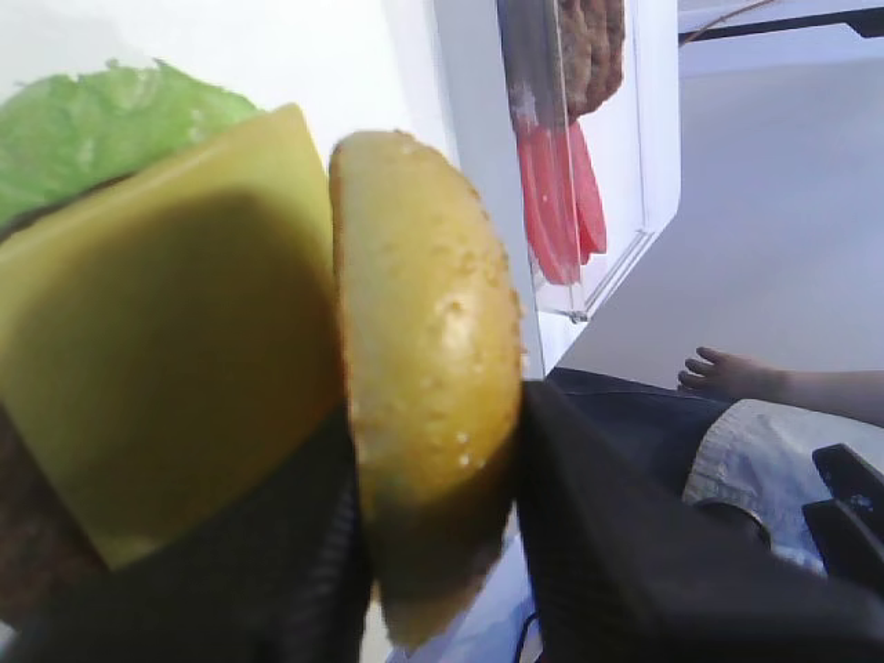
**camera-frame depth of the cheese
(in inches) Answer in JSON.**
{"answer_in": 4.7}

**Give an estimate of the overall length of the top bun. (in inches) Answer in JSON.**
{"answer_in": 3.1}

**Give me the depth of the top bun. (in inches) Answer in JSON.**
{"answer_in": 3.5}

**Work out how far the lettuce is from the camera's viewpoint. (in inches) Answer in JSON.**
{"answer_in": 5.4}

